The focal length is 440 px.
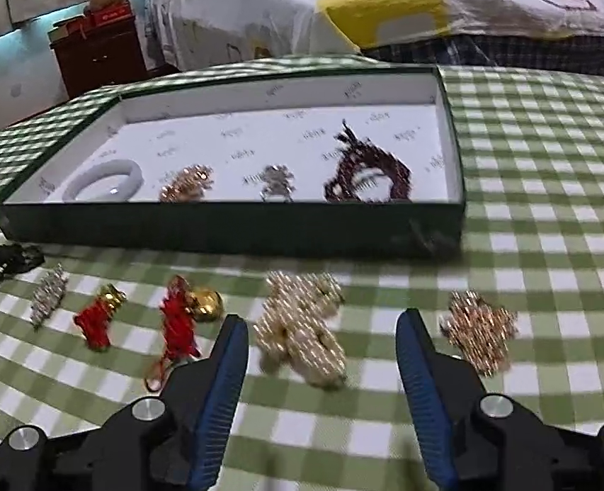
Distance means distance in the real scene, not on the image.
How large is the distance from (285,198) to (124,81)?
2.128 metres

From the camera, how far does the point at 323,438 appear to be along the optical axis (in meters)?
0.149

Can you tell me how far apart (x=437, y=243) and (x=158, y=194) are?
201 millimetres

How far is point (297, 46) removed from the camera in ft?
1.964

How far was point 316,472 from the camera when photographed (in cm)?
13.9

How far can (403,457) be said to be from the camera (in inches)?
5.45

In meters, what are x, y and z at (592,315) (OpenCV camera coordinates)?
(0.133, 0.035, 0.167)

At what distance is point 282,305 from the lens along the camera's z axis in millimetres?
179

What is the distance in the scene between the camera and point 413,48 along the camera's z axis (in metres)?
0.604

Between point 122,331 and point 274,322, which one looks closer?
point 274,322

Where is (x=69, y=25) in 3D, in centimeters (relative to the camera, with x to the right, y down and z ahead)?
(-118.3, -107.7, 175.1)

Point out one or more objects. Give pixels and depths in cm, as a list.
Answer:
- green tray [221,222]: 22.4 cm

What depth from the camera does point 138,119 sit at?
433 mm

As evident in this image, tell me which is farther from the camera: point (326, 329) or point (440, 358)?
point (326, 329)

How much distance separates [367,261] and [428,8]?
0.539 meters

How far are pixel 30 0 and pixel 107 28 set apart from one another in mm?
557

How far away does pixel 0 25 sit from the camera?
1.702 m

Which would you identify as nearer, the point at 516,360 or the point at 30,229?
the point at 516,360
